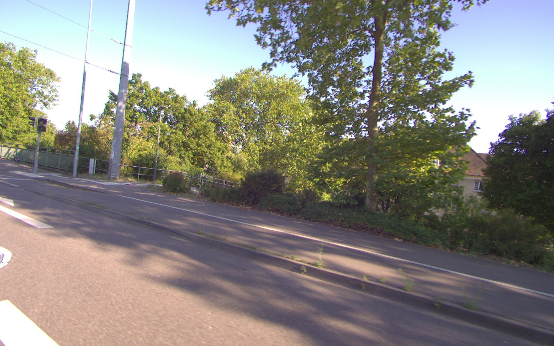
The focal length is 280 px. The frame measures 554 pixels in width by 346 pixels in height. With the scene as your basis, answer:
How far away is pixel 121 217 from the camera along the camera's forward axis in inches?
284

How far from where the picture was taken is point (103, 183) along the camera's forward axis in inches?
550

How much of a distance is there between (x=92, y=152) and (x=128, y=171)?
228 cm

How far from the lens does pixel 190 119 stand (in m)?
25.7

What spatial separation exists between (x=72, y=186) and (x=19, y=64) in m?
34.3

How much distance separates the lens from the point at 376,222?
8126 mm

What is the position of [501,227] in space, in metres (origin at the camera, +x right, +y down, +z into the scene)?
(5.63, 1.14, 7.16)

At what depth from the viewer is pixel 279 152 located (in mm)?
35403

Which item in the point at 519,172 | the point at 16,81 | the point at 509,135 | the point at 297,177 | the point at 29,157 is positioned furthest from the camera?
the point at 16,81

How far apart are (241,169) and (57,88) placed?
34.6 metres

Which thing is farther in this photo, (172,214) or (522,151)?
(522,151)

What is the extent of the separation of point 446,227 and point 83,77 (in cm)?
1927

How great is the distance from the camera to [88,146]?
56.6ft

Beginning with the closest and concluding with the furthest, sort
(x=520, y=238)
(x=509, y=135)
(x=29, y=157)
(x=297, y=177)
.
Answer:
(x=520, y=238) < (x=297, y=177) < (x=29, y=157) < (x=509, y=135)

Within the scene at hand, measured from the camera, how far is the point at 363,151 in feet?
33.3

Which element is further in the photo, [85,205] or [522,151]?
[522,151]

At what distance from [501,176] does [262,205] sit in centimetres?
3002

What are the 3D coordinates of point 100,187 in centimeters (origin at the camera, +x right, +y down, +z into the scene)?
(-768, 29, 1233)

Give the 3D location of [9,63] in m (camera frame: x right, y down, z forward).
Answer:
(-33.03, -13.82, 34.97)

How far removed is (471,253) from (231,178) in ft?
41.2

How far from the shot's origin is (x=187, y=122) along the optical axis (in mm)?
28127

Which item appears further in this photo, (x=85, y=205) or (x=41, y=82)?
(x=41, y=82)

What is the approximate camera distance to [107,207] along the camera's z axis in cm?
815
